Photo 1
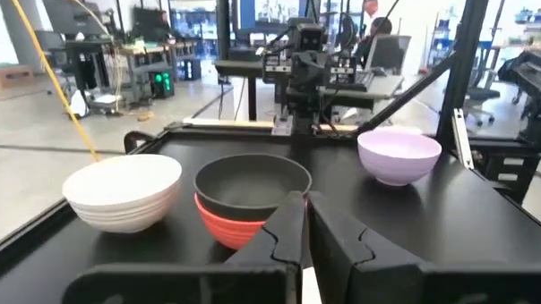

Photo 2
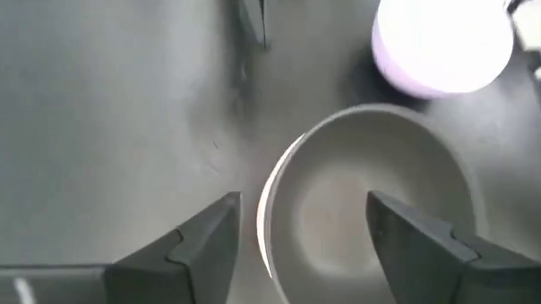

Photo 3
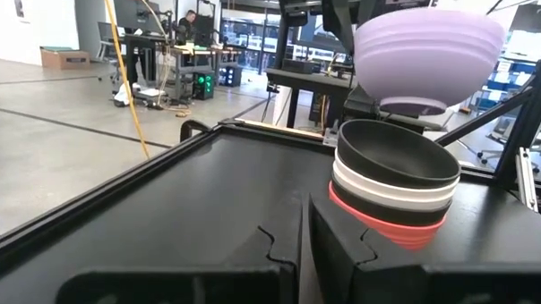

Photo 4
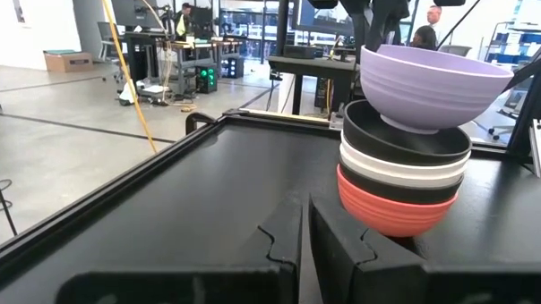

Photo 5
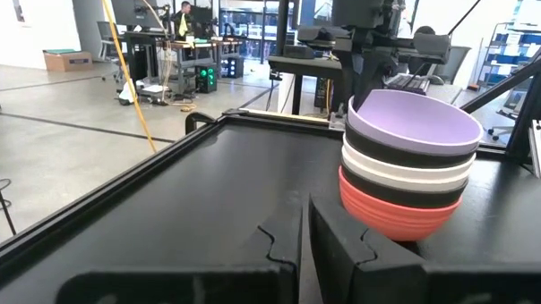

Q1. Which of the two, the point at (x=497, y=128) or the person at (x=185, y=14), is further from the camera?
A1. person at (x=185, y=14)

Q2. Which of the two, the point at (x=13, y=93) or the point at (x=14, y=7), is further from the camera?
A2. point at (x=14, y=7)

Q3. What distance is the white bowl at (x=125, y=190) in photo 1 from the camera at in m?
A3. 0.46

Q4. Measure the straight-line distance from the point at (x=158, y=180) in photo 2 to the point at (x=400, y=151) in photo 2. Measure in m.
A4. 0.23

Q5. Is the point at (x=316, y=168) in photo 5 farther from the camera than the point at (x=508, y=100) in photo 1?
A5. no

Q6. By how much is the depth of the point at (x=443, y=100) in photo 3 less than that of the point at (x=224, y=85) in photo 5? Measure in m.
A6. 5.30

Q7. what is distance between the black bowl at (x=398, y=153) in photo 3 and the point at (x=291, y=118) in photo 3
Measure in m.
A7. 1.65

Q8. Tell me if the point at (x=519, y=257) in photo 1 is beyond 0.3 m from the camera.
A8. yes

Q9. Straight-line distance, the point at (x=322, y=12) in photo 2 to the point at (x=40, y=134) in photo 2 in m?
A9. 0.35

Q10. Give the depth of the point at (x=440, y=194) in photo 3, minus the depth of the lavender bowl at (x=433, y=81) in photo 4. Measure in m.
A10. 0.06

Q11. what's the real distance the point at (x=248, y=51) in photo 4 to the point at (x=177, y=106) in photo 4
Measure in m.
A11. 1.95

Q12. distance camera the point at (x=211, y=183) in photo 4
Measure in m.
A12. 0.49

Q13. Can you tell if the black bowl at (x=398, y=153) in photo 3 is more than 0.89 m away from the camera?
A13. no

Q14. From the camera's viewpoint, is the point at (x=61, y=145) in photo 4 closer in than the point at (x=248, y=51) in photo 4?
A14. yes

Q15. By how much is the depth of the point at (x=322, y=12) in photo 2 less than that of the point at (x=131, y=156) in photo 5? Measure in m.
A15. 2.28

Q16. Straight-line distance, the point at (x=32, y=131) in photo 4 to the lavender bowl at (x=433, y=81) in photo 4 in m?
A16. 3.88

